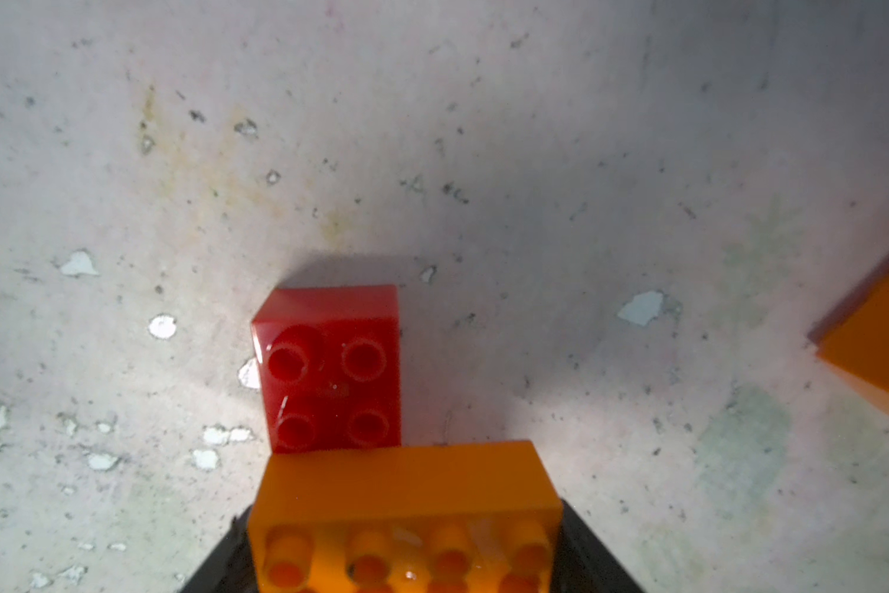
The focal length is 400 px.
In the photo, the red plastic brick near (326,332) is found to the left of the gripper.
The approach-axis offset between the TCP and the red plastic brick near (326,332) is 0.8 cm.
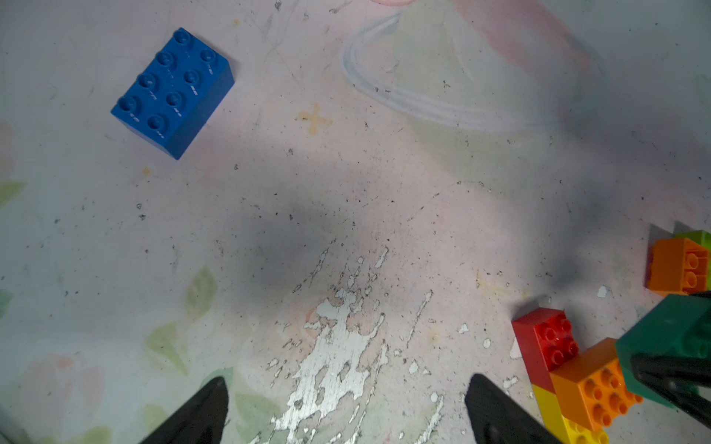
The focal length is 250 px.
In the photo, the blue brick near (171,99) is found to the left of the gripper.
The approach-axis offset between the TCP and the yellow brick near (554,423) is 4.3 cm.
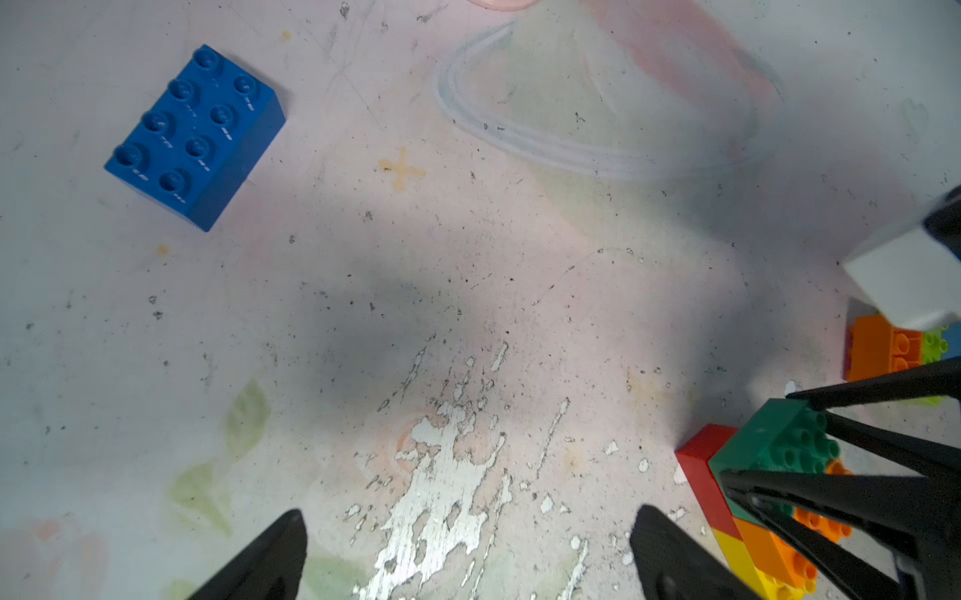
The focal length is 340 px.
In the photo, the blue studded plastic brick near (191,151) is found to the left of the gripper.
The approach-axis offset between the TCP and the blue studded plastic brick near (191,151) is 8.9 cm.
